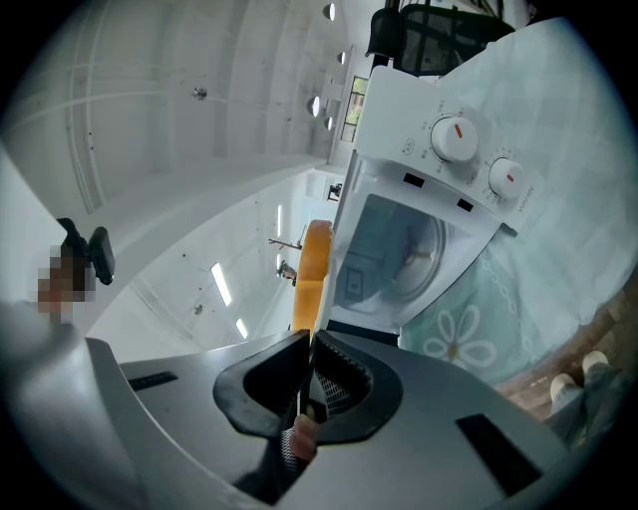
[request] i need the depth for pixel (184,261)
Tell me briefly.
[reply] Estimated at 91 inches.
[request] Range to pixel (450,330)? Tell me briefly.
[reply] 8 inches.
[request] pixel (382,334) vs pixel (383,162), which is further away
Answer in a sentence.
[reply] The more distant is pixel (382,334).
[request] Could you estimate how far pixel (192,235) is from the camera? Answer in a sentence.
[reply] That's 93 inches.
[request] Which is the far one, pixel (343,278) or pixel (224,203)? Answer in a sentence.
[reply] Pixel (224,203) sits farther back.
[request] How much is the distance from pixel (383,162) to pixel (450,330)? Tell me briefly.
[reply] About 12 inches, straight-line.
